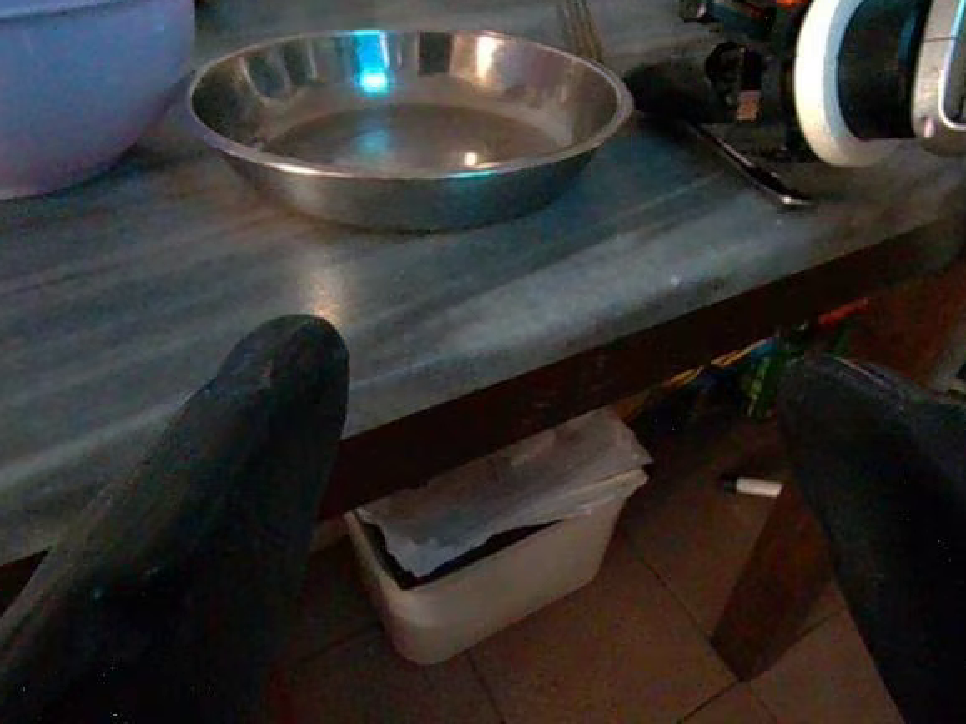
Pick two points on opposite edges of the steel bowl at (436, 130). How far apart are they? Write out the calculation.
True span ≈ 13.0 cm
Edges: (199, 130), (616, 130)
Span in the image = 616 - 199 = 417 px
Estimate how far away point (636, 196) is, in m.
0.25
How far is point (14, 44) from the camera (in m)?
0.17
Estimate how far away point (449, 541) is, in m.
0.66
